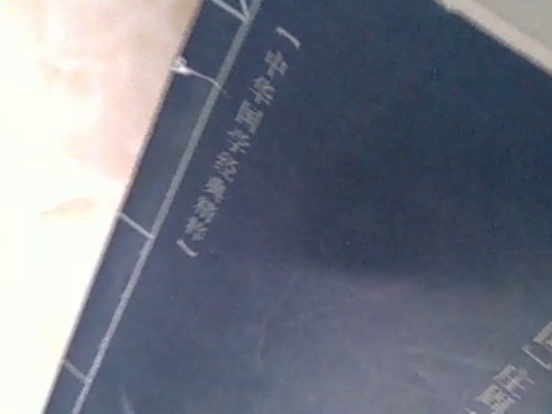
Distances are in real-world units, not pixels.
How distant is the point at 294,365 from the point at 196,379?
2.6 centimetres

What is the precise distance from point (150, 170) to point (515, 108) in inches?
2.75

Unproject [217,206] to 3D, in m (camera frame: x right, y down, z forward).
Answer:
(-0.011, 0.000, 0.119)

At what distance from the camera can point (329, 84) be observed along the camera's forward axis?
100 mm

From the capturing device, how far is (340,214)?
105mm

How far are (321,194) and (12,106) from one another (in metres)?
0.09

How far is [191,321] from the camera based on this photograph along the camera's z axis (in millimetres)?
130

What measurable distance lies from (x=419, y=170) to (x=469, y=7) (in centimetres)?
2.7

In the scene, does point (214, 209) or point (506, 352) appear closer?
point (506, 352)

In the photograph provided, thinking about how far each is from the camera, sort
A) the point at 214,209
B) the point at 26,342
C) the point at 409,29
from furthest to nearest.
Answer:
the point at 26,342, the point at 214,209, the point at 409,29

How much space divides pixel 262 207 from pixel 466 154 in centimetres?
3.8

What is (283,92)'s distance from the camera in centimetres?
10.5

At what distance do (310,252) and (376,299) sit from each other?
0.01 meters

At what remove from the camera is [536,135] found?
0.284 ft

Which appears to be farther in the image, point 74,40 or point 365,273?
point 74,40

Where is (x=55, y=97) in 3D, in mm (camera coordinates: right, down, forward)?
(-50, -25, 146)

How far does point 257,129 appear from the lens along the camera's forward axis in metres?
0.11

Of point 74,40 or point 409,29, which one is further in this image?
point 74,40

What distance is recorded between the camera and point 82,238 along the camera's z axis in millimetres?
155

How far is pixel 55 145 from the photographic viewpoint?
0.15 meters

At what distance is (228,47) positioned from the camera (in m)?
0.11

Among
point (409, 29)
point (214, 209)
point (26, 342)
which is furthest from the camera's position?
point (26, 342)

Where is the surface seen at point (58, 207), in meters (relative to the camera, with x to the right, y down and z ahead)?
(-0.054, 0.000, 0.156)
